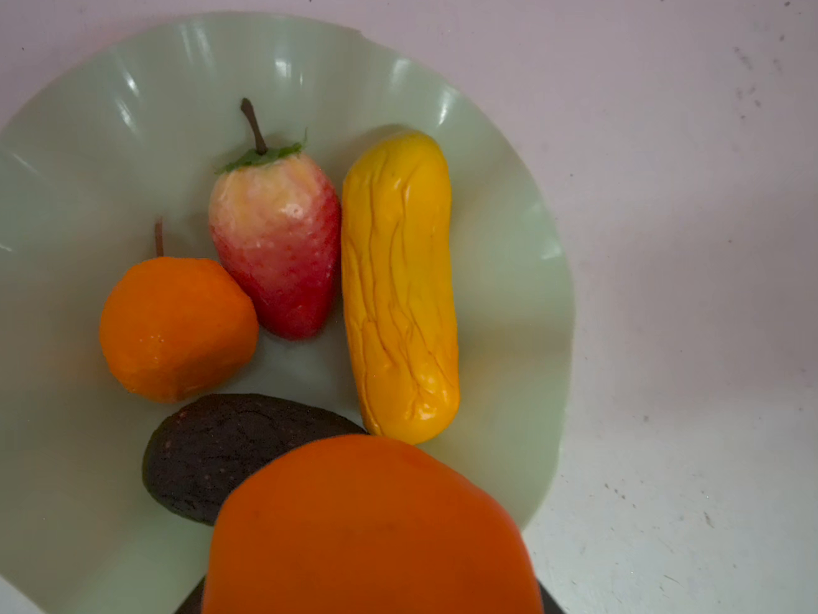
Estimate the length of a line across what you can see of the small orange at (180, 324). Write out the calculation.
True size ~ 5.7 cm
Edge pixels: (103, 353), (249, 299)
Apparent size = sqrt((249 - 103)**2 + (353 - 299)**2) = 156 px
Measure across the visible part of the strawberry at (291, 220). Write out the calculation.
True size ~ 5.3 cm
Edge pixels: (208, 218), (340, 222)
Apparent size = sqrt((340 - 208)**2 + (222 - 218)**2) = 132 px
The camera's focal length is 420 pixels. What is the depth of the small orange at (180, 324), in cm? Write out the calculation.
Distance from the camera = focal length * true size / apparent size = 420 * 5.7 / 156 = 15.3 cm
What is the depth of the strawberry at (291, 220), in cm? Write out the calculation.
Distance from the camera = focal length * true size / apparent size = 420 * 5.3 / 132 = 16.9 cm
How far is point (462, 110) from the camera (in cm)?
17.3
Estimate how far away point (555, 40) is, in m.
0.255
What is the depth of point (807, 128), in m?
0.277
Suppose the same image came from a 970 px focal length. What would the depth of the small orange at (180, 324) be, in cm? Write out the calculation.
Distance from the camera = focal length * true size / apparent size = 970 * 5.7 / 156 = 35.4 cm
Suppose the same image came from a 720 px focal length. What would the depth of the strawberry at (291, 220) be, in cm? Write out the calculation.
Distance from the camera = focal length * true size / apparent size = 720 * 5.3 / 132 = 28.9 cm
